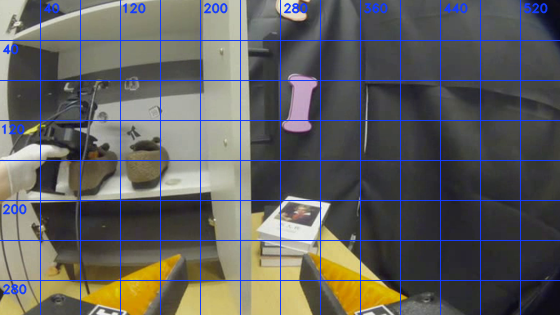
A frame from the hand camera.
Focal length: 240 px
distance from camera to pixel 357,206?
approximately 1264 millimeters

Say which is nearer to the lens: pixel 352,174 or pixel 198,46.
pixel 198,46

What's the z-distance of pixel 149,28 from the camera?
approximately 468 millimeters

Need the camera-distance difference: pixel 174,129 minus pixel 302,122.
approximately -394 millimeters

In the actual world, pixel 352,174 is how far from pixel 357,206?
approximately 237 millimeters

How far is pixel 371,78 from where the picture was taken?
approximately 1032 millimeters

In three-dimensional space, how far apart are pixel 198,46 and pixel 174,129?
approximately 310 millimeters

